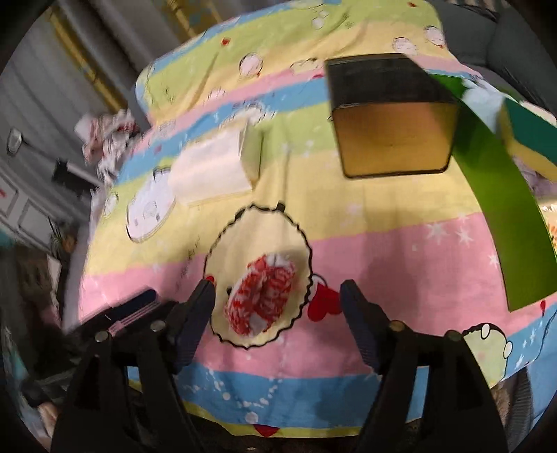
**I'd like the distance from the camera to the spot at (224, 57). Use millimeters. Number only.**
436

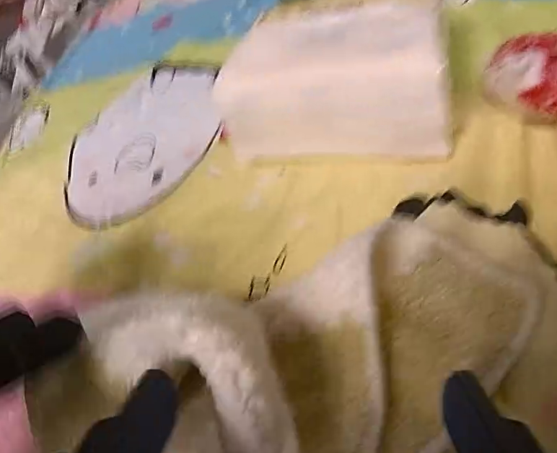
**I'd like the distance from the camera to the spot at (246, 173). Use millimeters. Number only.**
255

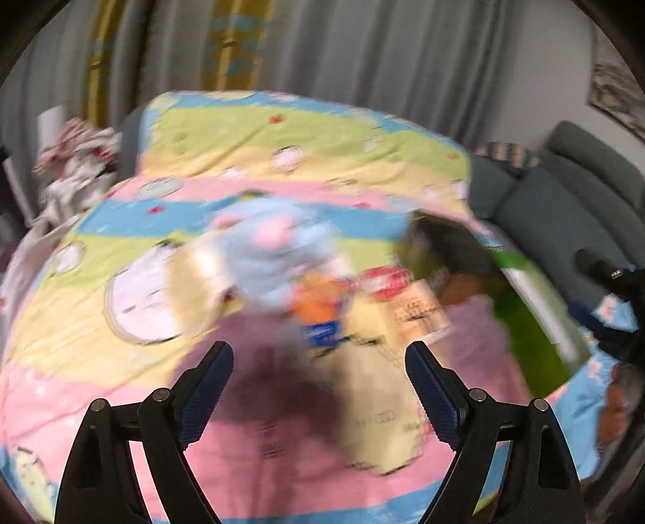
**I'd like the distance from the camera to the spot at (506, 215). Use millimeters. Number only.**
734

